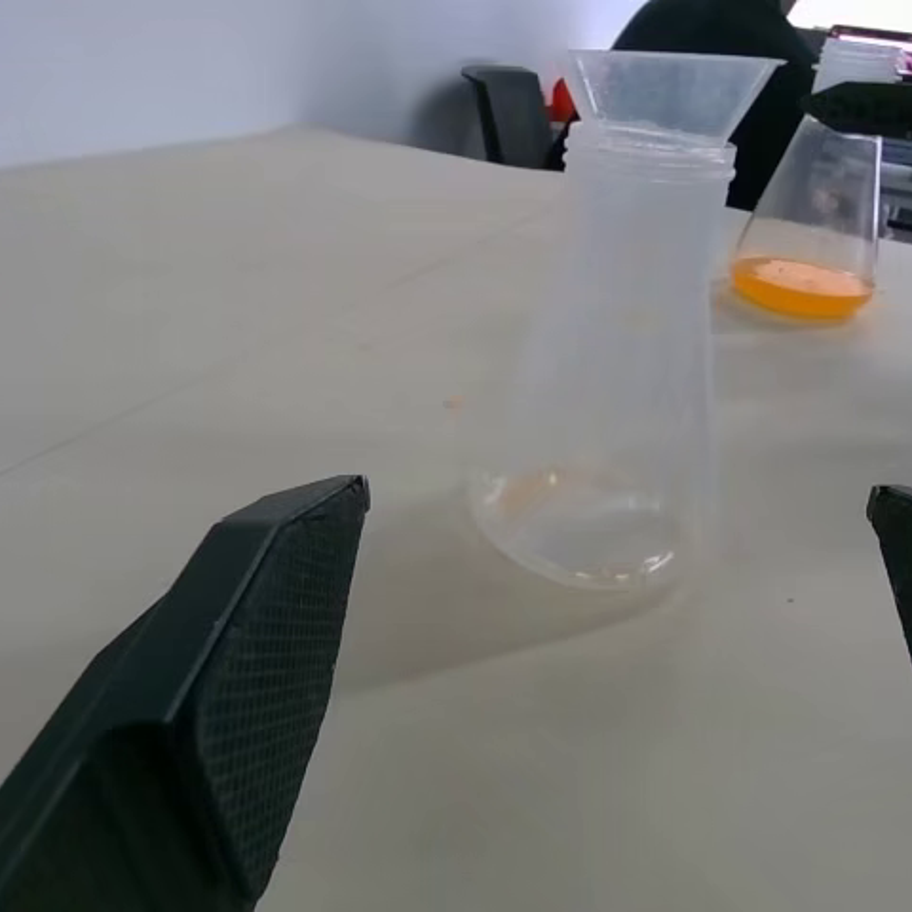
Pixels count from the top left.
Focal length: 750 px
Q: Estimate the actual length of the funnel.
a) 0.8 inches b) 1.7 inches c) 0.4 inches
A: b
